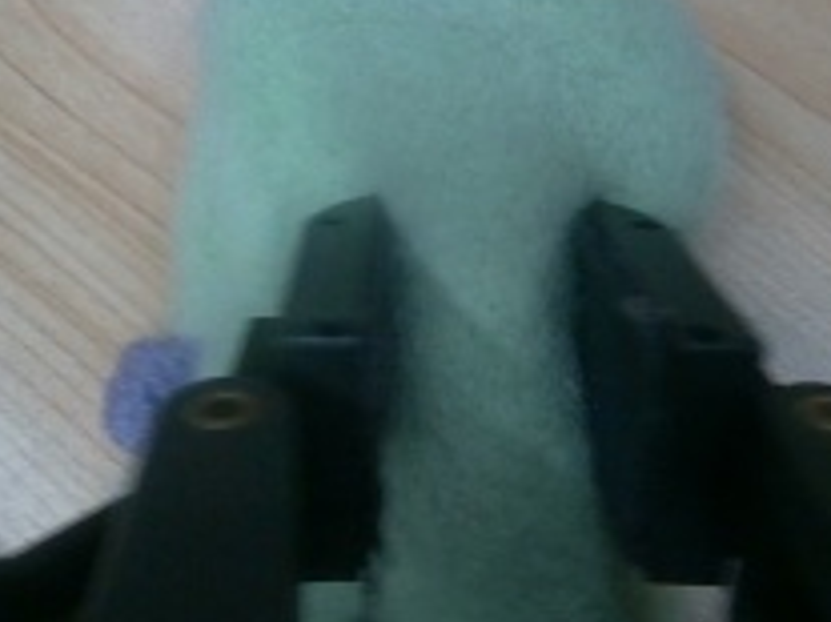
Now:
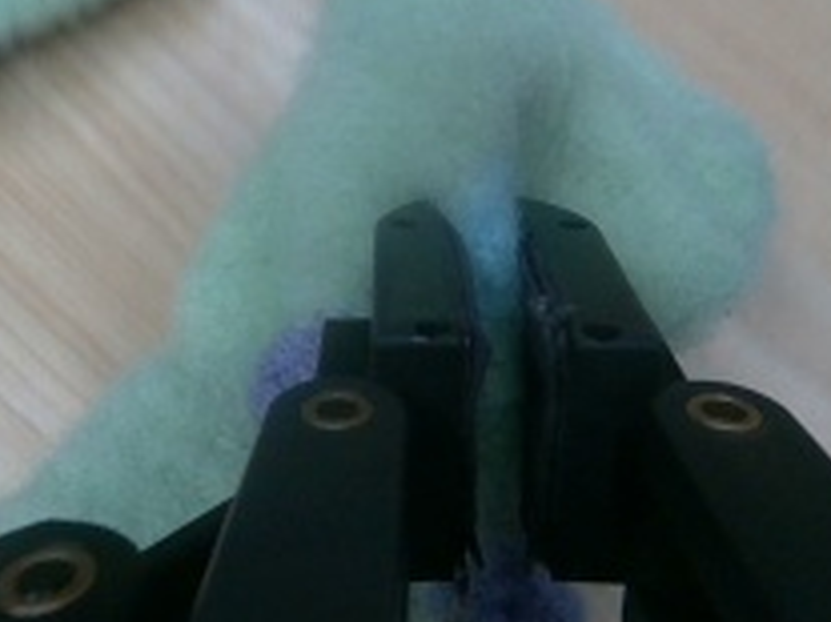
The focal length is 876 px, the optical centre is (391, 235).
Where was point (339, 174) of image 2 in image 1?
moved
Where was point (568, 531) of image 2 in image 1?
on the gripper
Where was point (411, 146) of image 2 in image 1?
moved
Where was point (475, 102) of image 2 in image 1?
moved
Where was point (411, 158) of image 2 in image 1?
moved
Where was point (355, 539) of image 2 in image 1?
on the gripper
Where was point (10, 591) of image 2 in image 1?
on the gripper
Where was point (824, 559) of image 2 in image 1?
on the gripper
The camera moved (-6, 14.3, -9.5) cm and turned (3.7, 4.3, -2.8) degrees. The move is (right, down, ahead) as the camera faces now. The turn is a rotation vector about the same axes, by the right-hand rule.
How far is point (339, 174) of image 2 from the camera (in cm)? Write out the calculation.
In image 1: it moved, so can't triangulate
Depth by eye ≈ 10.1 cm
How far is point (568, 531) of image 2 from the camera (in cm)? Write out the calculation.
In image 1: it moves with the camera, so can't triangulate
Depth by eye ≈ 7.6 cm
